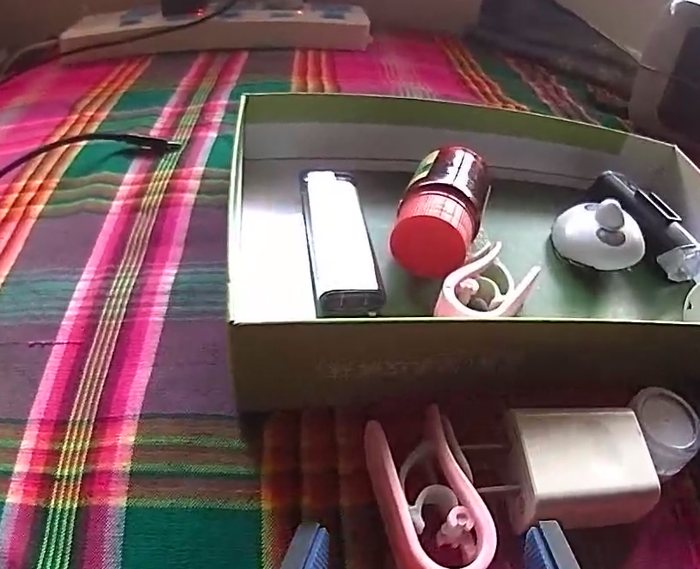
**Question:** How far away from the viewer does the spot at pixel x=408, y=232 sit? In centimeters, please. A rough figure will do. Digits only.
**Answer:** 18

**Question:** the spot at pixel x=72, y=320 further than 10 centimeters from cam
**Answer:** Yes

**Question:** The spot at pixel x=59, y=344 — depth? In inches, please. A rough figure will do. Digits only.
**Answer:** 6

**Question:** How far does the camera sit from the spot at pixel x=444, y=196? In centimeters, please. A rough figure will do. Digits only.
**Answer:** 18

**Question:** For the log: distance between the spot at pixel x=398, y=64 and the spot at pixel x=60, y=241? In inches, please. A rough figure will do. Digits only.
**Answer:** 11

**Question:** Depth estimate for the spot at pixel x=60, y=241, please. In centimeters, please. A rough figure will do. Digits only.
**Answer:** 20

